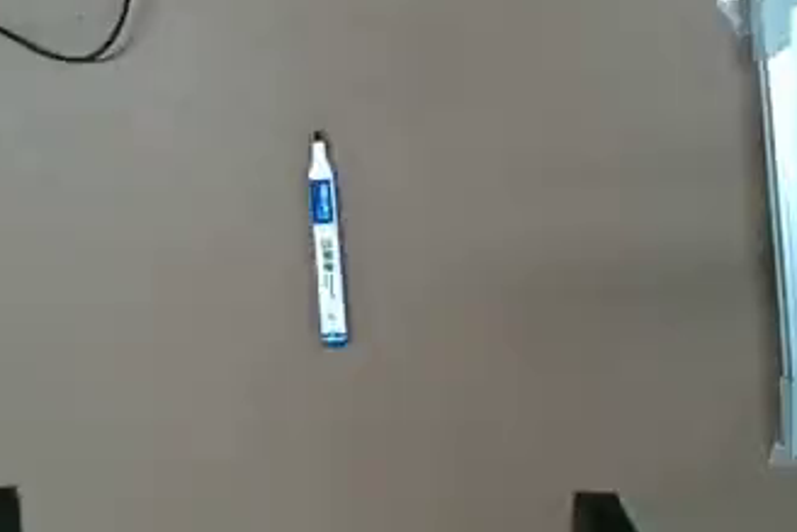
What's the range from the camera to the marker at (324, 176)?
59.4 centimetres
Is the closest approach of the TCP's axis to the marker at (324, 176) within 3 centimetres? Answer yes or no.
yes
